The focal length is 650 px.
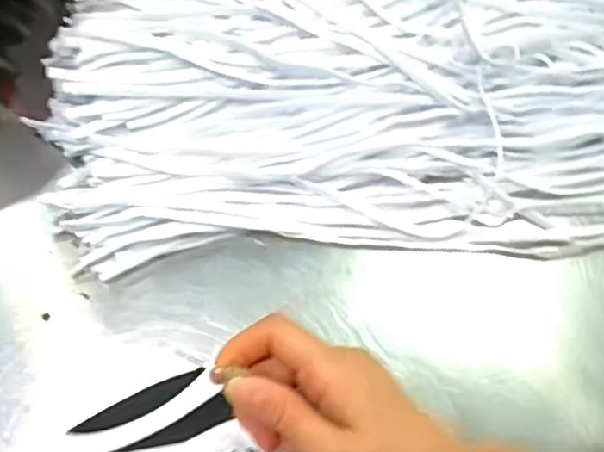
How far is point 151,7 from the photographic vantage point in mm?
447

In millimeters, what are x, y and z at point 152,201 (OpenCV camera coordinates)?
(-93, -14, 401)

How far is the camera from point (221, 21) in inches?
17.53

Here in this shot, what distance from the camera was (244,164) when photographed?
41.6 centimetres

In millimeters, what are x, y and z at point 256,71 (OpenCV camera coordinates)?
(-31, -97, 430)

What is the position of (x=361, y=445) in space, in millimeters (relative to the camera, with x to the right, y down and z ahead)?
(25, 95, 270)

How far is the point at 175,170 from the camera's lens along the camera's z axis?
0.41 metres

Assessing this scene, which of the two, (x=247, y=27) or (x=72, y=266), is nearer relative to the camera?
(x=72, y=266)

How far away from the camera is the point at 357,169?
16.48 inches

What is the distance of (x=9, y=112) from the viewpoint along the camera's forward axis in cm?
44.6

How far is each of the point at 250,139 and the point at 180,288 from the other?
0.343ft

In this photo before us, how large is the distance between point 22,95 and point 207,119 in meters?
0.14

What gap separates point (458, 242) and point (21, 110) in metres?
0.31

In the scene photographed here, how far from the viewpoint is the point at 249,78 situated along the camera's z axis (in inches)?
16.93

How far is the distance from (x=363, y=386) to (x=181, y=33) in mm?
272

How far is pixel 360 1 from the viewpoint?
450mm

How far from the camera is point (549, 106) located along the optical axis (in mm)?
446

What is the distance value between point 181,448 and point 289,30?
27.3cm

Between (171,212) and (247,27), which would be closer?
(171,212)

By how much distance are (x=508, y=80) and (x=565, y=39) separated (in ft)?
0.17
